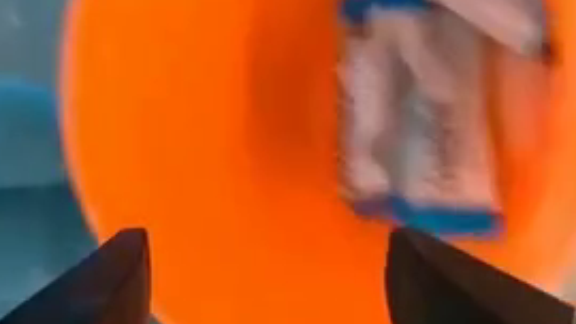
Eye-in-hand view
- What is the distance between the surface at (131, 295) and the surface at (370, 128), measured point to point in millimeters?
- approx. 152 millimeters
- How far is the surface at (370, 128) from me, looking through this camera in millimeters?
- approx. 228 millimeters
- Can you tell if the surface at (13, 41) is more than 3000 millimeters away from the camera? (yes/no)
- no
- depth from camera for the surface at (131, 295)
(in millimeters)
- approx. 85 millimeters
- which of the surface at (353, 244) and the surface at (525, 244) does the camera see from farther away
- the surface at (353, 244)
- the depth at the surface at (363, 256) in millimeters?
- approx. 221 millimeters
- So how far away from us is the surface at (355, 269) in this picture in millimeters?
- approx. 213 millimeters
